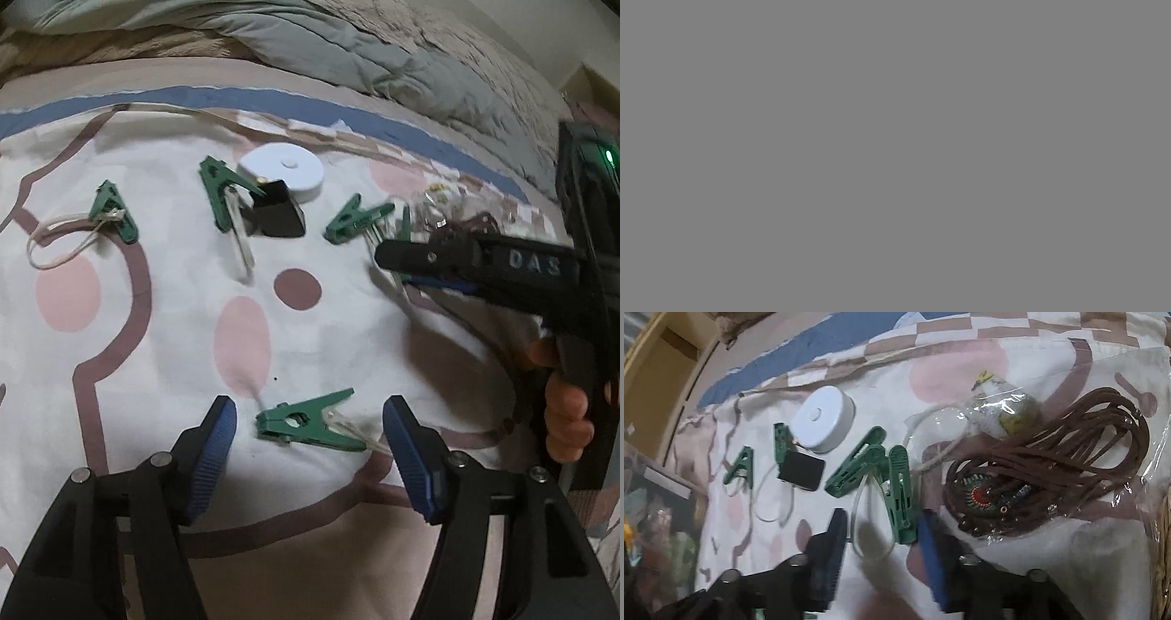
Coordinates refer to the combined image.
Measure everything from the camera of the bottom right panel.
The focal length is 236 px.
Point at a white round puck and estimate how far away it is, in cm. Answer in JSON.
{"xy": [823, 418], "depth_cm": 16.4}
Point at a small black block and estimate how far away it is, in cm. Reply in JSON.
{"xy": [801, 474], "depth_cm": 16.1}
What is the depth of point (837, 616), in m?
0.120
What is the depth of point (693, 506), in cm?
26.9
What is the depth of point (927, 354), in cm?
13.9
